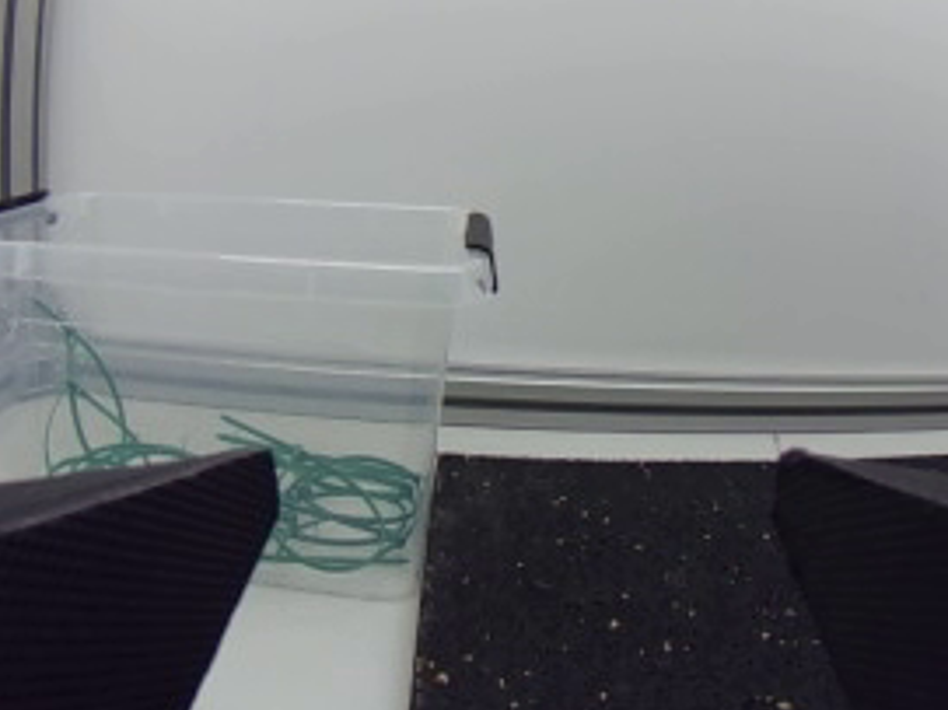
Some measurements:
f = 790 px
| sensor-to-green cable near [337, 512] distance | 354 mm |
